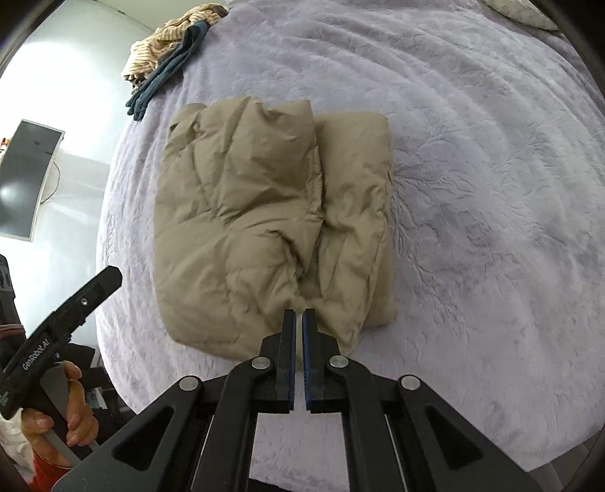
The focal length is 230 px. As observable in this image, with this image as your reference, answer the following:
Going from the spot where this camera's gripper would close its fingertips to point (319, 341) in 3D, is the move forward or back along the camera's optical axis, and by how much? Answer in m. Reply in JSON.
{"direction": "back", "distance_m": 0.034}

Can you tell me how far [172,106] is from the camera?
52.1cm

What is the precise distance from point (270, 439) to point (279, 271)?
0.249m

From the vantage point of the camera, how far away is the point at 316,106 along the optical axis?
0.990ft

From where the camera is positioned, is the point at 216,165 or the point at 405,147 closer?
the point at 216,165

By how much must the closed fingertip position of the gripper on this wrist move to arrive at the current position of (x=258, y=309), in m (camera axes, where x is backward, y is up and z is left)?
(-0.033, 0.000, 0.029)

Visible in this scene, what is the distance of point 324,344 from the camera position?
3.71 inches

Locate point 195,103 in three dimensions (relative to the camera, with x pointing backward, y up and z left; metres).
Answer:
(-0.297, 0.255, 0.171)

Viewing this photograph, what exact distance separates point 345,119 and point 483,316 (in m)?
0.241

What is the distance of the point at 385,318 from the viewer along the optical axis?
20.8 centimetres

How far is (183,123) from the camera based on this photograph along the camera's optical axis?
262 mm

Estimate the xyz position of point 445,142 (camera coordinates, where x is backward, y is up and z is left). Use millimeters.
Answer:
(-217, 140, -179)

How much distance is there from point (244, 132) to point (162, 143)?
1.552 feet

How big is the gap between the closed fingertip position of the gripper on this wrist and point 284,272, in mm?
43

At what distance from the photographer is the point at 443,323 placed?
0.643 ft

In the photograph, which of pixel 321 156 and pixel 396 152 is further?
pixel 396 152

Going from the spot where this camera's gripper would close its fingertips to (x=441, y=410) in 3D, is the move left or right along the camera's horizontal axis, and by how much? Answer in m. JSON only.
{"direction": "right", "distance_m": 0.043}

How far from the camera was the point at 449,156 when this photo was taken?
21.4 cm

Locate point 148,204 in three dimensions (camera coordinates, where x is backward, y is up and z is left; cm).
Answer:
(-46.2, 12.7, 35.6)

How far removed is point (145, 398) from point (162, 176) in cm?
51.3

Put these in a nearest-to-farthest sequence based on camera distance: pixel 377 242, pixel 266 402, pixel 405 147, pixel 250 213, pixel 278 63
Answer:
pixel 266 402 → pixel 377 242 → pixel 250 213 → pixel 405 147 → pixel 278 63

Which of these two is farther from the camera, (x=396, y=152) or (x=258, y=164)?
(x=396, y=152)

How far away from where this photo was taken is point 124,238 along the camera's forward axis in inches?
19.64

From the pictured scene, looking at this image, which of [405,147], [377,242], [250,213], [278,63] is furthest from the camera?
[278,63]

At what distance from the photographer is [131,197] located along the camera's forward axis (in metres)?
0.504

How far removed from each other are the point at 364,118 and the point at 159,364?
540 mm

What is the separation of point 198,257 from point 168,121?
1.889 ft
